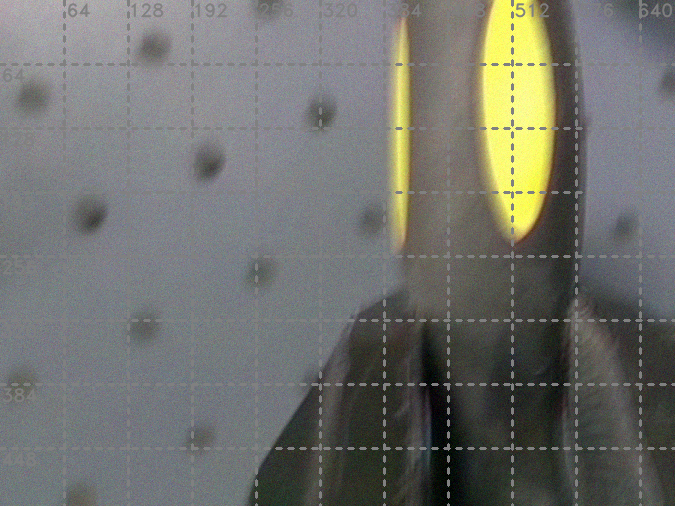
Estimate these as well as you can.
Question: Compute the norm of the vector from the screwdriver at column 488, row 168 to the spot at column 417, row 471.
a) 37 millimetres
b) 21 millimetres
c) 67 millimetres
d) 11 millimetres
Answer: a)

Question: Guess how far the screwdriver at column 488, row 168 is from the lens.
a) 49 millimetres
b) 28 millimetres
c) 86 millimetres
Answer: c)

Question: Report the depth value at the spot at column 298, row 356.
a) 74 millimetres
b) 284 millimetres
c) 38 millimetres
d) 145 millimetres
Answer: d)

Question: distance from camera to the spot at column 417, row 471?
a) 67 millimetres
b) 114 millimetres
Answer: a)

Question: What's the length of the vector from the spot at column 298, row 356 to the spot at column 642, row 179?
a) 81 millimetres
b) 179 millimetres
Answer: a)

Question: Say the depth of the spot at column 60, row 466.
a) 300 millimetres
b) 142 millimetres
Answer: b)

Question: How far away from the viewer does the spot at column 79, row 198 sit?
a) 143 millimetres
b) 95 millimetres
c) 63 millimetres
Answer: a)

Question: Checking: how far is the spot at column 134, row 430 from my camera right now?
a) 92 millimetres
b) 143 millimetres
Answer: b)

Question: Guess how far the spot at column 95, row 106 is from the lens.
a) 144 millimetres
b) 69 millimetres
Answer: a)

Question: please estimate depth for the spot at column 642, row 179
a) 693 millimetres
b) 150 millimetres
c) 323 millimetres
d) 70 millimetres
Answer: b)

